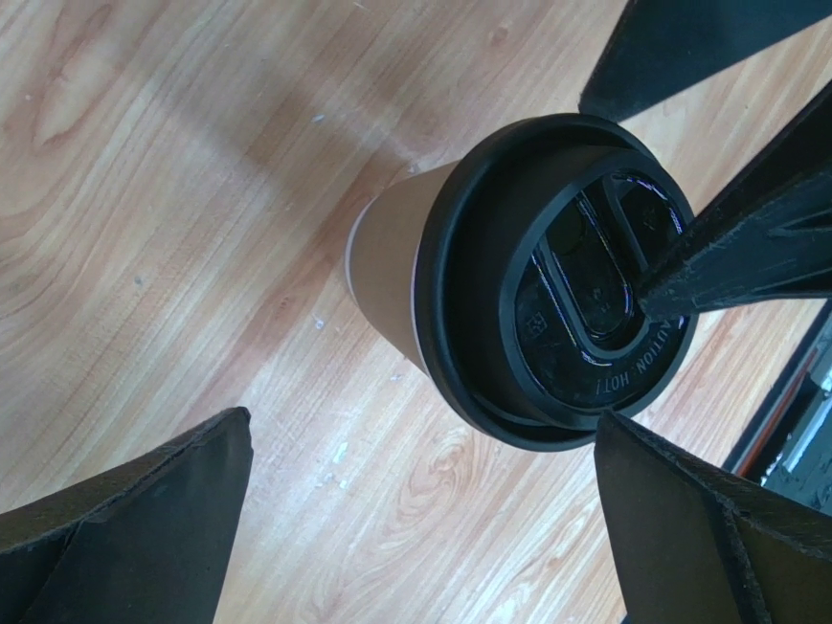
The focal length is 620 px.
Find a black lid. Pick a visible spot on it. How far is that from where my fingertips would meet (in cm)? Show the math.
Where the fingertips would meet: pixel (422, 429), depth ~ 14.9 cm
Black lid: pixel (558, 204), depth ~ 13.9 cm
Forward = object depth - fingertip depth = 13.9 - 14.9 = -1.0 cm
Right of the fingertips ~ 3.1 cm
Down from the fingertips ~ -5.2 cm
Total distance = sqrt(forward**2 + right**2 + down**2) = sqrt((-1.0)**2 + 3.1**2 + (-5.2)**2) = 6.1 cm
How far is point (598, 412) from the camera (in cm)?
15.8
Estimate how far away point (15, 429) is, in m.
0.20
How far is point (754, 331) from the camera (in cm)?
35.2
